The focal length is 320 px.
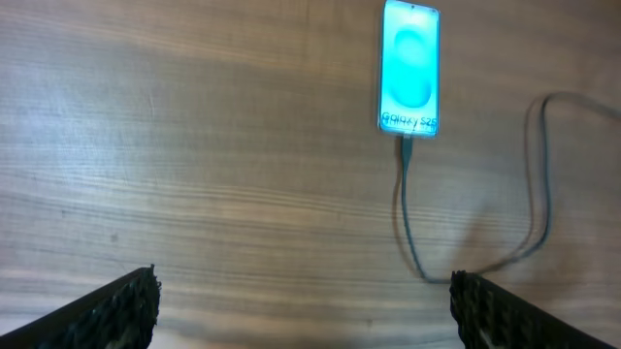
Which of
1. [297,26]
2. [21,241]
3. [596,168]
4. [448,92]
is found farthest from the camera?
[596,168]

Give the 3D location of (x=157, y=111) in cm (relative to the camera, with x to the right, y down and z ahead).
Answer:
(-13.9, -5.8, 28.4)

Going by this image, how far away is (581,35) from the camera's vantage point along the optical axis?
1.383ft

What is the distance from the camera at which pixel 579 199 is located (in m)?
0.393

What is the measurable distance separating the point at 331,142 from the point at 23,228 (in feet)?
0.894

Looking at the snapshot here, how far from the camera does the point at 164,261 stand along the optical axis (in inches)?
10.78

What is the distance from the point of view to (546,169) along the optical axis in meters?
0.385

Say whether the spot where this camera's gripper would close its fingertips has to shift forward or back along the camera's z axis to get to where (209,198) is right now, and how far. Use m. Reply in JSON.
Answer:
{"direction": "forward", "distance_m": 0.192}

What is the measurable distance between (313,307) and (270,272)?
0.055 meters

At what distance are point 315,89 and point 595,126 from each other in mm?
381

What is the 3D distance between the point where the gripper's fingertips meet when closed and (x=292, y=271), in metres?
0.213

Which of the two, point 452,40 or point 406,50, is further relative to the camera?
point 452,40

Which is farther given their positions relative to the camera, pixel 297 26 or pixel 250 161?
pixel 297 26

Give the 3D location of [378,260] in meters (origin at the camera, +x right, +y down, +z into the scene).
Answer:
(0.069, 0.087, 0.321)

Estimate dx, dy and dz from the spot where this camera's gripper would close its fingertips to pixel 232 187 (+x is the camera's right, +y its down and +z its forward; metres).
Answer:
(-0.072, -0.022, 0.198)

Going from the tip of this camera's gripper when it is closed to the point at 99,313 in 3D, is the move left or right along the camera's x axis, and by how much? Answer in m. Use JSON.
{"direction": "left", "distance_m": 0.046}

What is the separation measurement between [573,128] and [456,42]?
19.6cm

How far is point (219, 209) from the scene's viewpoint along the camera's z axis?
28.9cm

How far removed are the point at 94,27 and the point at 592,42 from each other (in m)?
0.598

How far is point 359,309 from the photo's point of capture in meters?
0.311

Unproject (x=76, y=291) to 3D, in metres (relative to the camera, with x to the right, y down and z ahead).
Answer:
(-0.193, 0.096, 0.256)

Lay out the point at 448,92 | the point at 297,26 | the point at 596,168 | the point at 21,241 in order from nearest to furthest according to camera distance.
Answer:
the point at 21,241 < the point at 297,26 < the point at 448,92 < the point at 596,168

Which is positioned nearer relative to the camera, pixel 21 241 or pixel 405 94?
pixel 21 241

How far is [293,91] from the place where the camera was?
1.040ft

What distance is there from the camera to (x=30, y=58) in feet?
0.868

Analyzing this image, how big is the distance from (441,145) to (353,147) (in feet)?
0.348

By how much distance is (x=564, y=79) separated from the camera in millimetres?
406
